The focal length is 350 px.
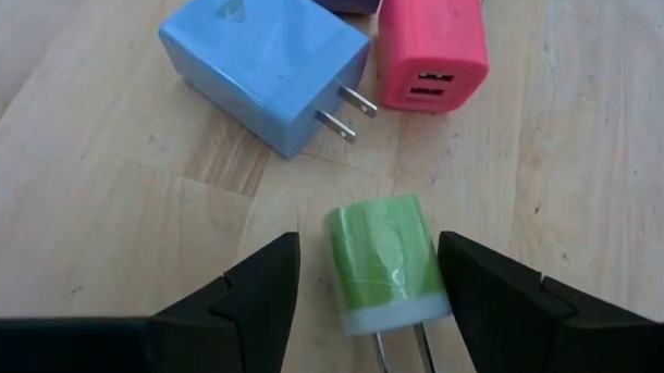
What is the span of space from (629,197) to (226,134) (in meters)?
0.160

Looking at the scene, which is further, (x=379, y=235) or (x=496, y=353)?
(x=379, y=235)

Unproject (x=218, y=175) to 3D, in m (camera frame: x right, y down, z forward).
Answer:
(-0.040, -0.004, 0.125)

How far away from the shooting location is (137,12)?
0.145 m

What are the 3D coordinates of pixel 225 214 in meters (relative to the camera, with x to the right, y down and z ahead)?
(-0.036, 0.010, 0.121)

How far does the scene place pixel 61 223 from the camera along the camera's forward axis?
0.378ft

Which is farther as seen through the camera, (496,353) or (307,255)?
(307,255)

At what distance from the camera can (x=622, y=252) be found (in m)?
0.131

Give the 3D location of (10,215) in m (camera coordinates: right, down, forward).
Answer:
(-0.105, 0.010, 0.114)

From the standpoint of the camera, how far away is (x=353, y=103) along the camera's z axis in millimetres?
126

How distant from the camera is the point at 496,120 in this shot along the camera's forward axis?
14.5cm

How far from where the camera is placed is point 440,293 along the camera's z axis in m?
0.095

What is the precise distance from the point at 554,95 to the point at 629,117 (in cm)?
3.5

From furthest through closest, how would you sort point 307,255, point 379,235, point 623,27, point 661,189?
point 623,27
point 661,189
point 307,255
point 379,235

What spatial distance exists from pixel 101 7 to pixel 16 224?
3.61 inches

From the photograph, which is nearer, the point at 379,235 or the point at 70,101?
the point at 379,235

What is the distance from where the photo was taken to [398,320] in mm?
92

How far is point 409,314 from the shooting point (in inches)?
3.62

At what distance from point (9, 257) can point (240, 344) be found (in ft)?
0.330

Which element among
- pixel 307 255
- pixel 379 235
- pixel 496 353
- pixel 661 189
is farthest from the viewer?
pixel 661 189

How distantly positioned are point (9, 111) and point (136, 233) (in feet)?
0.221

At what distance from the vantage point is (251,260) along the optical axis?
0.082m

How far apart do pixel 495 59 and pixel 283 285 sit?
137 mm
